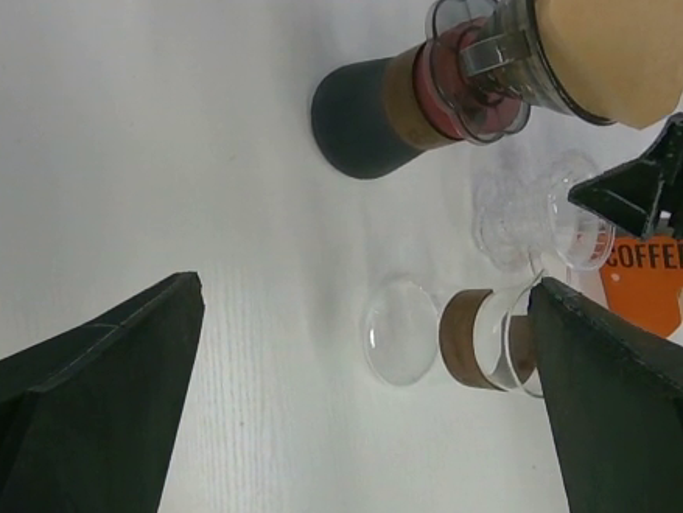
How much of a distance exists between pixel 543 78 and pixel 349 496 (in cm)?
32.1

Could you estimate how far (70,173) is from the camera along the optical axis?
0.352 meters

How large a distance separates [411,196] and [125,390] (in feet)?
1.370

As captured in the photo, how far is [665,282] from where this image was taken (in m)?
0.596

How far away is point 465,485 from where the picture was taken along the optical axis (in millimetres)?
521

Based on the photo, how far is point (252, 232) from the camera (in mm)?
418

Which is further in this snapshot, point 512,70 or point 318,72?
point 318,72

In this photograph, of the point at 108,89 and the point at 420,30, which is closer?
the point at 108,89

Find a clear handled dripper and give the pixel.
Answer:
[514, 44]

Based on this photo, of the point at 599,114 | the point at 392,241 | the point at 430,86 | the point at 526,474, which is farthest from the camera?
the point at 526,474

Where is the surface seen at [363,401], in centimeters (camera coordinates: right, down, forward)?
(1.7, 10.8, 46.4)

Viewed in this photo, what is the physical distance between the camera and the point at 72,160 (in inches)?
13.88

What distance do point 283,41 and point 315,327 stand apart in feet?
0.694

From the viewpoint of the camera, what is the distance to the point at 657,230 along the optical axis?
46.4 cm

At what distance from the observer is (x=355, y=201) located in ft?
1.547

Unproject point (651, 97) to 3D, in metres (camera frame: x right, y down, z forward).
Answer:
(0.157, -0.081, 0.297)

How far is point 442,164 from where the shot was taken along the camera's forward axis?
532 mm

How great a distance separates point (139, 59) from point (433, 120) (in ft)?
0.620
